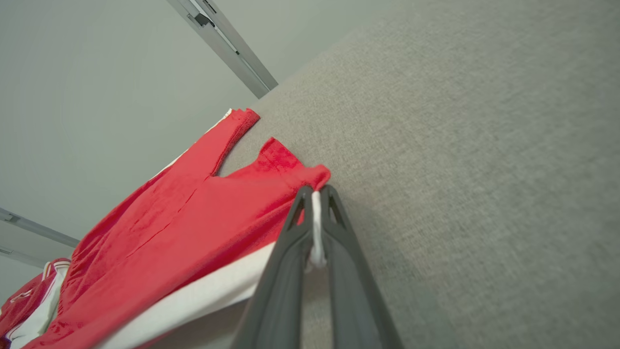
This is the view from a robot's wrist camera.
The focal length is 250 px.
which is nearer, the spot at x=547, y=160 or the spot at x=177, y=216 spot at x=547, y=160
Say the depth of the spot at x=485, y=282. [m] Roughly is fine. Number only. 0.10
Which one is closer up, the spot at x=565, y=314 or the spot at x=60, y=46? spot at x=565, y=314
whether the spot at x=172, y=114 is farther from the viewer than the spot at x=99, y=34 Yes.
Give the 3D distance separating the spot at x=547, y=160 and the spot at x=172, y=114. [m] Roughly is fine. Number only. 0.68
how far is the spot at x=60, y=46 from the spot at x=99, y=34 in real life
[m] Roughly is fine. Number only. 0.09
